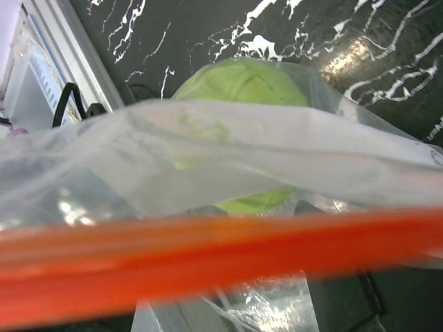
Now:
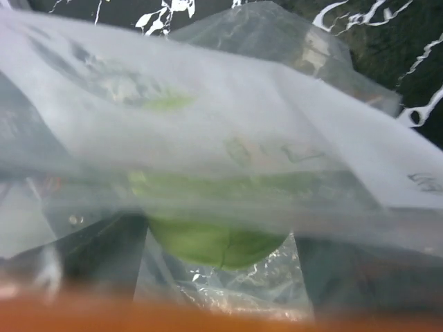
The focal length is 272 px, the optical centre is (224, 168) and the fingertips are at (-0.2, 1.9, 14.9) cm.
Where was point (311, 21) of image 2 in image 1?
[342, 93]
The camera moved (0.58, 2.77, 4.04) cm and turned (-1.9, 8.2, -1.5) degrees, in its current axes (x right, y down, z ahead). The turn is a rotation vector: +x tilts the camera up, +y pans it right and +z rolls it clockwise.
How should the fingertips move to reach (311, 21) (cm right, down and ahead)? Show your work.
Match in image 1: (342, 93)
Lens distortion: small
Corrected for the turn = (342, 93) rotated by (1.9, -8.2, 1.5) degrees = (301, 90)
Disparity in y = 90 - 21 = 69 px
Pixels from centre = 90 - 168 = -78 px
Depth = (focal length * move down - pixels from centre * move ahead) / disparity = (272 * 2.77 - (-78) * 4.04) / 69 = (753.44 - (-315.12)) / 69 = 1068.56 / 69 = 15.5 cm
Right of the camera = (x - centre x) * depth / focal length = (311 - 224) * 15.5 / 272 = 5.0 cm
Down from the camera = (y - centre y) * depth / focal length = (21 - 168) * 15.5 / 272 = -8.4 cm
From the fingertips = (right, down, depth) - fingertips = (5.0, -8.4, 15.5) - (-0.2, 1.9, 14.9) = (5.2, -10.3, 0.6) cm
Between the fingers? no
